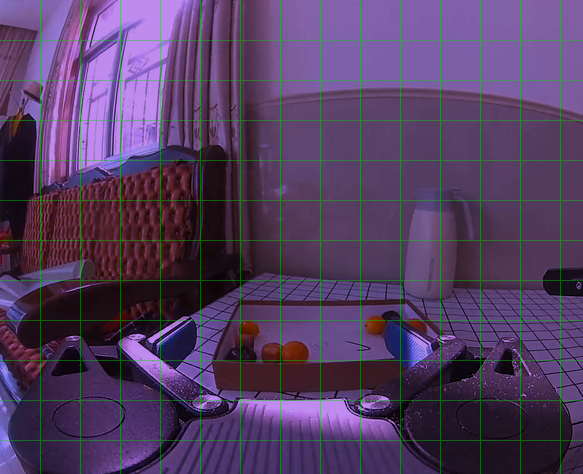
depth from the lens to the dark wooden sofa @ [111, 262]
Approximately 85.8 cm.

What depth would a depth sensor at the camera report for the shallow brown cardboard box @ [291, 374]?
Approximately 32.5 cm.

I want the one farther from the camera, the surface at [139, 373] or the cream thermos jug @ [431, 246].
The cream thermos jug @ [431, 246].

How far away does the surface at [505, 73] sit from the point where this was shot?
Approximately 60.0 cm.

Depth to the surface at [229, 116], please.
Approximately 86.6 cm.

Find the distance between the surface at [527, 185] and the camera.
Approximately 62.4 cm.

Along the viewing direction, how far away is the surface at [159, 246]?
Approximately 78.8 cm.

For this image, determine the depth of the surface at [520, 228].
Approximately 64.7 cm.

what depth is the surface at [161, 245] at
Approximately 78.7 cm.

